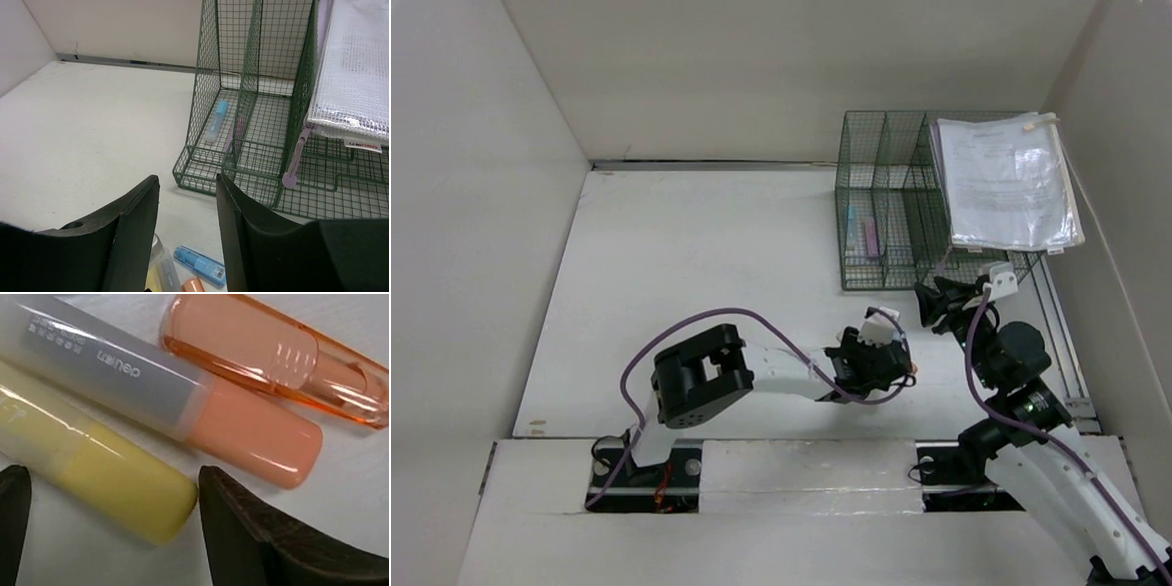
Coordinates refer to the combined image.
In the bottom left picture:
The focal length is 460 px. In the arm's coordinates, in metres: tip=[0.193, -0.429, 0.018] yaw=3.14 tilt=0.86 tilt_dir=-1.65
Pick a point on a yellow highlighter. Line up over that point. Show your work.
Yellow highlighter: pixel (22, 418)
Going straight down, the gripper lands at: (112, 473)
Error right in the image ≈ -0.027 m
Error up in the image ≈ 0.019 m
Image right, in the arm's axes = (cos(yaw), sin(yaw)) = (cos(3.14), sin(3.14)) = (-1.000, 0.002)
Image up, in the arm's axes = (-sin(yaw), cos(yaw)) = (-0.002, -1.000)
Move = error right × image right + error up × image up = -0.027 × (-1.000, 0.002) + 0.019 × (-0.002, -1.000) = (0.027, -0.019) m
Goal = tip + move = (0.193, -0.429) + (0.027, -0.019) = (0.220, -0.448) m
Distance to move = √(0.027² + (-0.019)²) = 0.033 m
Lined up before moving (within 0.02 m)? 0.033 ≥ 0.02, so no
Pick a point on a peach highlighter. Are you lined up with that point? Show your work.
Peach highlighter: pixel (139, 384)
Going straight down, the gripper lands at: (112, 473)
Error right in the image ≈ 0.008 m
Error up in the image ≈ 0.029 m
Image right, in the arm's axes = (cos(yaw), sin(yaw)) = (cos(3.14), sin(3.14)) = (-1.000, 0.002)
Image up, in the arm's axes = (-sin(yaw), cos(yaw)) = (-0.002, -1.000)
Move = error right × image right + error up × image up = 0.008 × (-1.000, 0.002) + 0.029 × (-0.002, -1.000) = (-0.008, -0.029) m
Goal = tip + move = (0.193, -0.429) + (-0.008, -0.029) = (0.185, -0.458) m
Distance to move = √((-0.008)² + (-0.029)²) = 0.030 m
Lined up (within 0.02 m)? 0.030 ≥ 0.02, so no
